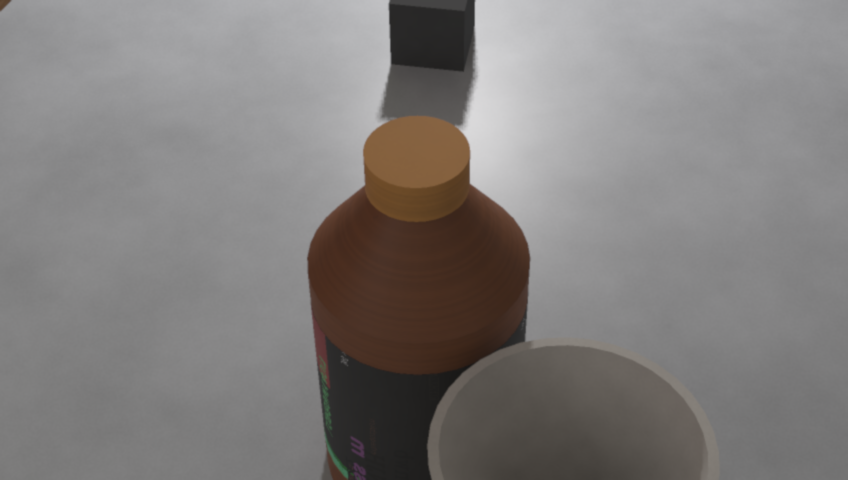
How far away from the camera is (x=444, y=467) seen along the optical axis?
1.243 feet

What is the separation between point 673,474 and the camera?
0.39 m

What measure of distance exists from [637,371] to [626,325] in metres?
0.13

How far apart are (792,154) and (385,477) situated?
254 millimetres

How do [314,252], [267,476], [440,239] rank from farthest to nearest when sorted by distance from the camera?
[267,476]
[314,252]
[440,239]

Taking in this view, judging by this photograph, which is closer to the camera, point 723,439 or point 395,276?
point 395,276

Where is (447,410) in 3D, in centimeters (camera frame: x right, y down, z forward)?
(0.7, 4.8, 37.9)

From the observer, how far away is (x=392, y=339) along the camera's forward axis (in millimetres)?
385

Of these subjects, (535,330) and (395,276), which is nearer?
(395,276)

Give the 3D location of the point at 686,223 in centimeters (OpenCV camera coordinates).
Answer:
(10.8, -0.7, 55.6)

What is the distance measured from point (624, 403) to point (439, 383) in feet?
0.18

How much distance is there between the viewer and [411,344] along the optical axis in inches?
15.17

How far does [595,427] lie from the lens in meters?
0.41

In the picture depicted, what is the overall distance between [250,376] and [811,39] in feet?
1.05

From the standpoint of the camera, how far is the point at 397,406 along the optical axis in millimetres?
407

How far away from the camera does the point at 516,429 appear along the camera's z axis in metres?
0.41

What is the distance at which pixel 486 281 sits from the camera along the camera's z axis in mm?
389
